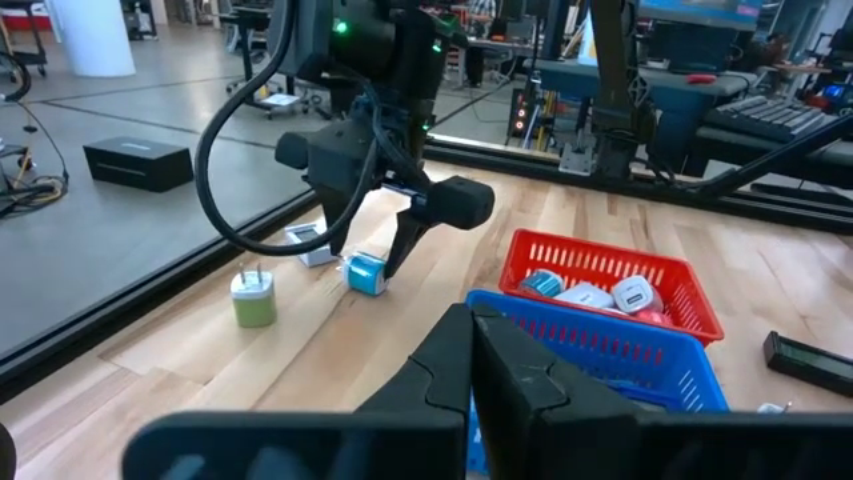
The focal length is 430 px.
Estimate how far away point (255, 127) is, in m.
3.781
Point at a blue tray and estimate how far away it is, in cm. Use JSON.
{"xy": [644, 359], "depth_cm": 29.0}
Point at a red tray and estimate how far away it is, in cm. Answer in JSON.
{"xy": [581, 260], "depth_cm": 39.3}
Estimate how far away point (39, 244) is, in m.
1.932
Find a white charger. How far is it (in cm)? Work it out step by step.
Pixel: (635, 294)
Opposite edges: (616, 305), (654, 290)
Apparent span = √((654 - 616)² + (305 - 290)²) = 41 px
Real span ≈ 3.2 cm
Distance = focal length · real span / apparent span = 430 · 3.2 / 41 = 33.6 cm
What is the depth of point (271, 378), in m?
0.297
